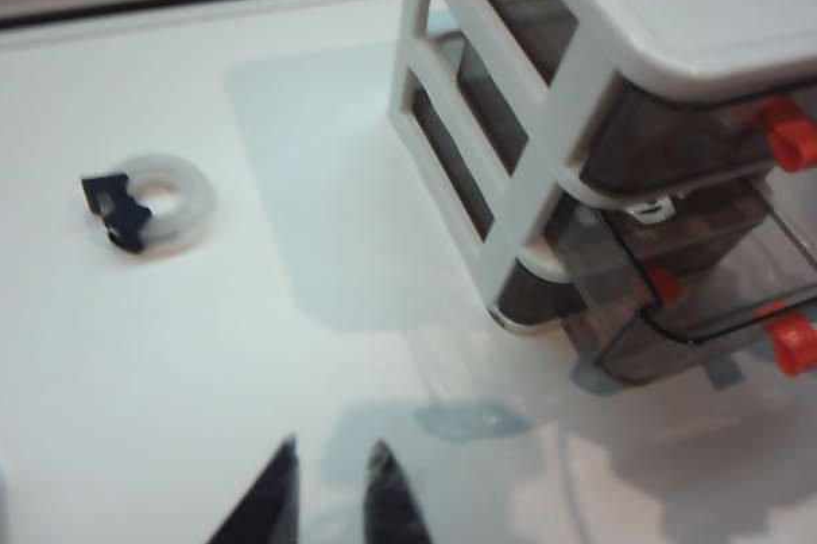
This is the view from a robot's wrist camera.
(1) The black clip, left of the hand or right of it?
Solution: Left.
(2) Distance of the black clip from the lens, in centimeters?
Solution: Roughly 28.4 centimetres.
